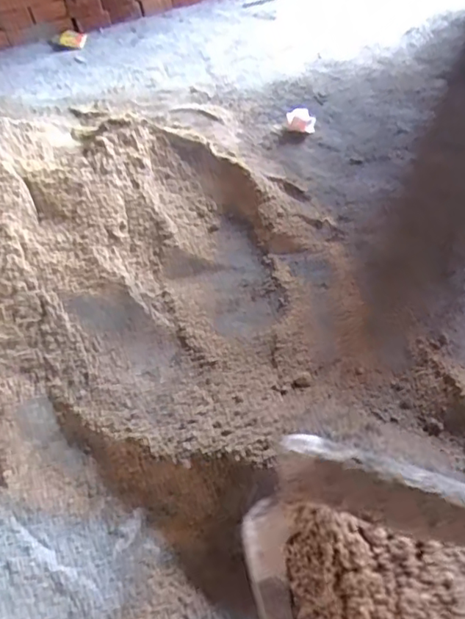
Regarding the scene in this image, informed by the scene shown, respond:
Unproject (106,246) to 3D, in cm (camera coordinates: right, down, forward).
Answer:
(-24.8, -12.7, 115.7)

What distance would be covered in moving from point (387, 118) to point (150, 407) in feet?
3.552

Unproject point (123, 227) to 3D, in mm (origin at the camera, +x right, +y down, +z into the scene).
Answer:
(-225, -173, 1214)

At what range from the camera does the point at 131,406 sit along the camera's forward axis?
104.8cm

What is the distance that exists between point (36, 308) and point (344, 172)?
2.758 feet

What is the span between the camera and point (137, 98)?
1.724 metres

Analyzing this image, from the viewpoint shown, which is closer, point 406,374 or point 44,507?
point 44,507

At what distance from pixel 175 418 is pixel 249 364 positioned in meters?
0.177

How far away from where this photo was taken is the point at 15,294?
1.026 metres

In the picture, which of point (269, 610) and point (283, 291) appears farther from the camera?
point (283, 291)

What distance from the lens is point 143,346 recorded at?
1131 mm

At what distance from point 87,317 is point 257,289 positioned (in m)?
0.355

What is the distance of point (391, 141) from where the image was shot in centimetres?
153.4

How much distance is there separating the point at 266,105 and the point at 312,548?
1382mm

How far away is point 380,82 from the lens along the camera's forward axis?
169.2 cm

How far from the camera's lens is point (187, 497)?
92.9 cm

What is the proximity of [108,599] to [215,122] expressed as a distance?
119.2 cm

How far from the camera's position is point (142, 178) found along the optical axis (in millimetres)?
1289

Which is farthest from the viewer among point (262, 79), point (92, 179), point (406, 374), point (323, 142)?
point (262, 79)

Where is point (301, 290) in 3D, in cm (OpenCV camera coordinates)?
(15.1, -4.2, 122.0)

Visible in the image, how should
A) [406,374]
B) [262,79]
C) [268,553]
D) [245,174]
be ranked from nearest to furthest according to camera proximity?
[268,553]
[406,374]
[245,174]
[262,79]

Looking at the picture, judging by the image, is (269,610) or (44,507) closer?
(269,610)

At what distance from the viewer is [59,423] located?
1024 millimetres
